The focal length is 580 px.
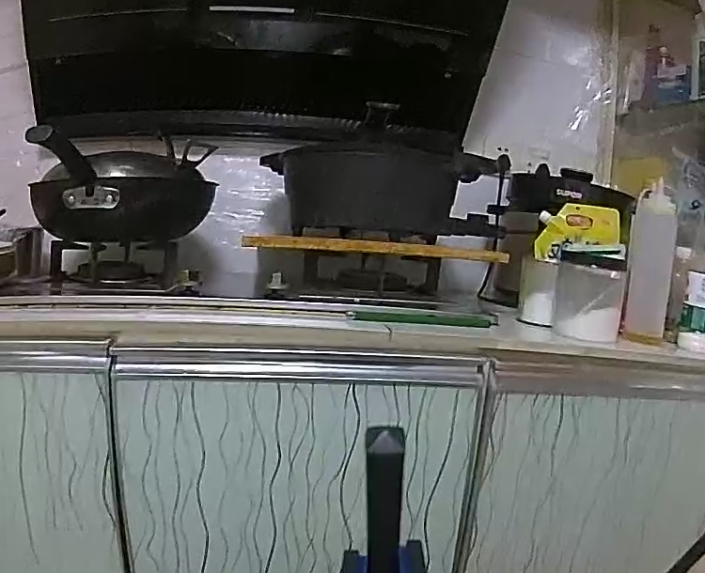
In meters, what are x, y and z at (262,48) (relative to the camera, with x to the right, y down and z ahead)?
(-0.169, -0.463, 1.033)

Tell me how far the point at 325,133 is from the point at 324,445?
714mm

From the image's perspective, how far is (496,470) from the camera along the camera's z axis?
0.689m

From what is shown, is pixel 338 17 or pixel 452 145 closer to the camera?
pixel 338 17

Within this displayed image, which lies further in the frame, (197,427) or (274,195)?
(274,195)

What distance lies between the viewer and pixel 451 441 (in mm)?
689

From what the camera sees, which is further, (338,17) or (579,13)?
(579,13)

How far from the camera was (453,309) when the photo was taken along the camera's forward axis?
81.8 centimetres

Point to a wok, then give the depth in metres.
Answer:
(122, 194), 0.794 metres

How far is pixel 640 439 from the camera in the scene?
0.716 m

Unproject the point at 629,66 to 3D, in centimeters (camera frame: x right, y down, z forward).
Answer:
(63.2, -56.1, 120.0)

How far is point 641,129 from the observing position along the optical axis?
1.148m

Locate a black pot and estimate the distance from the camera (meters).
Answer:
(371,185), 0.877 meters

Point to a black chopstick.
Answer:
(383, 500)

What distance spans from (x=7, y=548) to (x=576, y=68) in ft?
4.814

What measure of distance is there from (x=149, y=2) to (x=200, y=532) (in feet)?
2.993

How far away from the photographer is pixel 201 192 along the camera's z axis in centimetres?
91.6

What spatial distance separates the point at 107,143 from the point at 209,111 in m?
0.231

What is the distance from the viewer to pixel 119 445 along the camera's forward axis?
0.640m

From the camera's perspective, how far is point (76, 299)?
703mm
